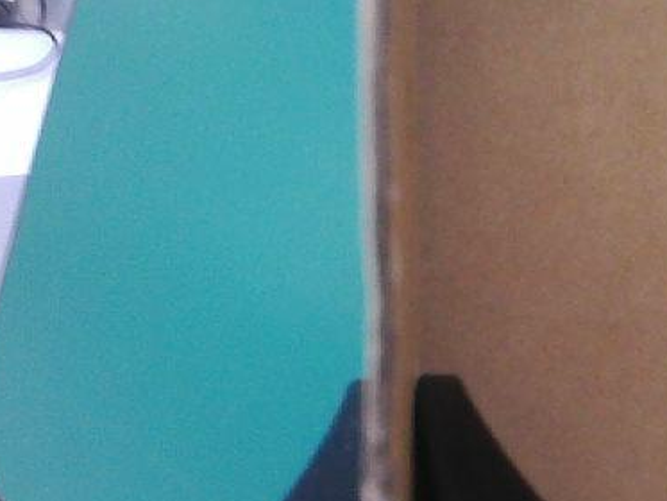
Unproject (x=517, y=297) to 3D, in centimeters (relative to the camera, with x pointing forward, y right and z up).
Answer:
(15.9, 3.3, -0.9)

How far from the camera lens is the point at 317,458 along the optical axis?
0.096 meters

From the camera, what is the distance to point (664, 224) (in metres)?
0.159

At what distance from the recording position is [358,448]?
9.7cm

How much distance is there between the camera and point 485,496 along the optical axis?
0.282ft

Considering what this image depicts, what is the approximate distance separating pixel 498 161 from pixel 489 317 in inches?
1.11

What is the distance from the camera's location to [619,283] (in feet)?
0.523

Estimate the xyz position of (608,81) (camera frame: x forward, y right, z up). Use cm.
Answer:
(15.6, 5.0, 3.1)

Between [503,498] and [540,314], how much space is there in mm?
77

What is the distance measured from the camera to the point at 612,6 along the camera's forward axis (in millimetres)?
155

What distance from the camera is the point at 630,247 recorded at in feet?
0.522

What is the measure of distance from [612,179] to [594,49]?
2.4 cm

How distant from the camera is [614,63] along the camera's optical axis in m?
0.156
